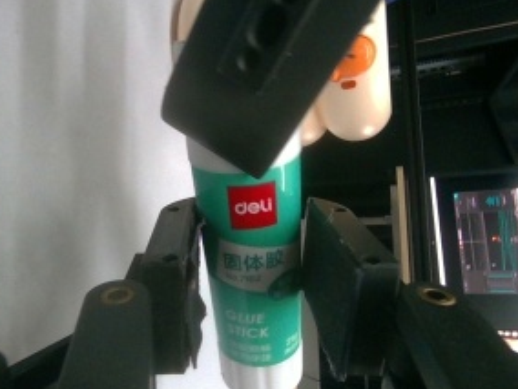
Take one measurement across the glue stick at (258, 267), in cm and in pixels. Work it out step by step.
True size ≈ 2.0 cm
Opposite edges: (209, 270), (298, 265)
Size in pixels = sqrt((298 - 209)^2 + (270 - 265)^2) = 89 px
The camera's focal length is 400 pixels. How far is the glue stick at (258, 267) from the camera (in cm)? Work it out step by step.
Distance from the camera = focal length * true size / size in pixels = 400 * 2.0 / 89 = 9.0 cm
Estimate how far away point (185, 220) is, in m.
0.086
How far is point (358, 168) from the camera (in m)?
1.628
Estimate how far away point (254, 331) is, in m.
0.097
